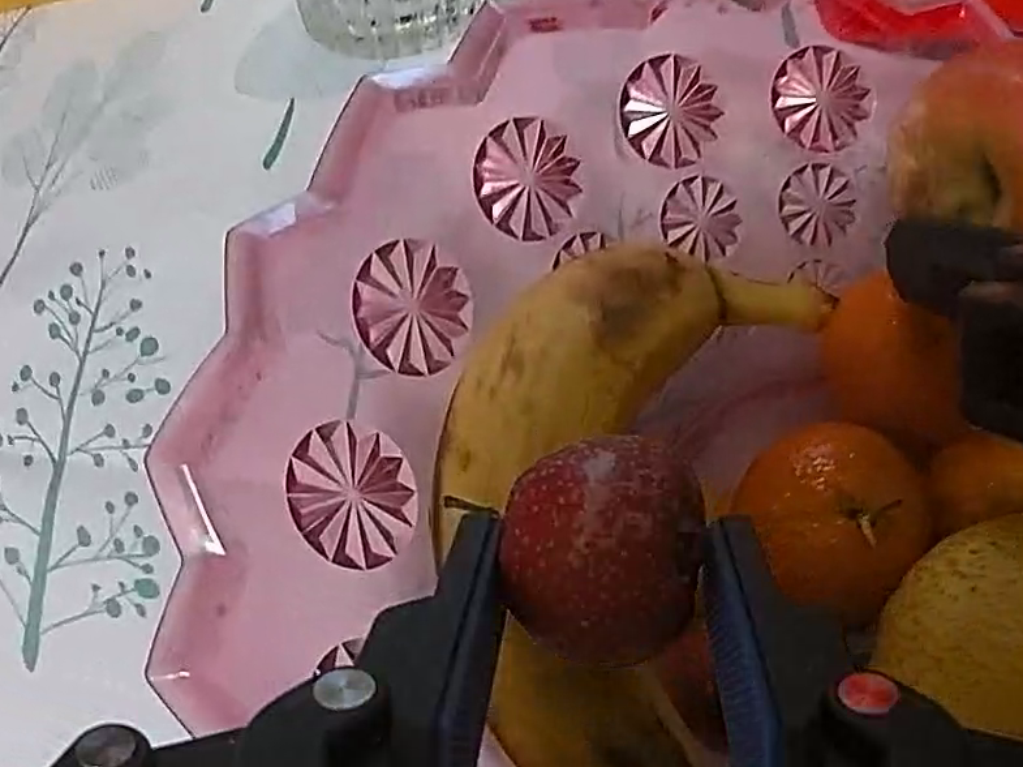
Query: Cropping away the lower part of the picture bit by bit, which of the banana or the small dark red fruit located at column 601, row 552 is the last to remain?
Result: the banana
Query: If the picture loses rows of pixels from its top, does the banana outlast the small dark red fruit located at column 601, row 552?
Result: no
